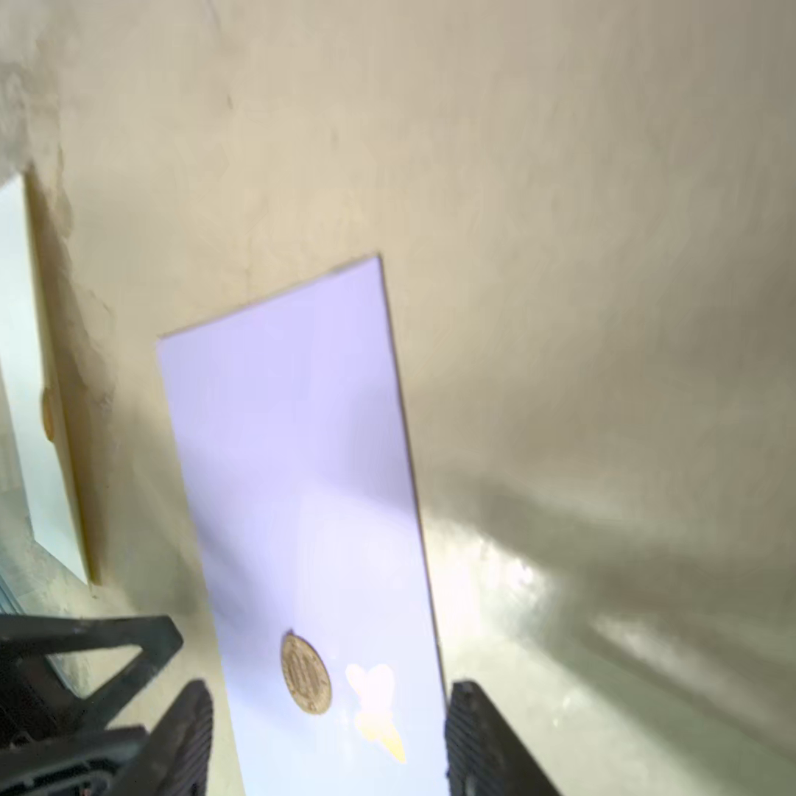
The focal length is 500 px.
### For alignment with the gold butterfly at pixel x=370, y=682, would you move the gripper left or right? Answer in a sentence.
Relative to my fingers, the gold butterfly at pixel x=370, y=682 is on my right.

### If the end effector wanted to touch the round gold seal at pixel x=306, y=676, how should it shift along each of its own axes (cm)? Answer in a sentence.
In the end effector's own frame, reaching the round gold seal at pixel x=306, y=676 takes a move of 0.9 cm to the left, 5.1 cm down and 5.1 cm forward.

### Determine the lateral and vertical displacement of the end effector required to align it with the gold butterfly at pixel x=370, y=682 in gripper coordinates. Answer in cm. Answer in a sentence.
The alignment correction needed for the gold butterfly at pixel x=370, y=682 in gripper coordinates is 1.1 cm to the right and 3.4 cm down.

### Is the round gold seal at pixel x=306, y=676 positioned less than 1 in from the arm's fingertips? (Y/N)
N

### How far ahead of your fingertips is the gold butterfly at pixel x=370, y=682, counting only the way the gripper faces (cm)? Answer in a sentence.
Along the tool axis, the gold butterfly at pixel x=370, y=682 sits beyond the tool tip by 3.6 cm.

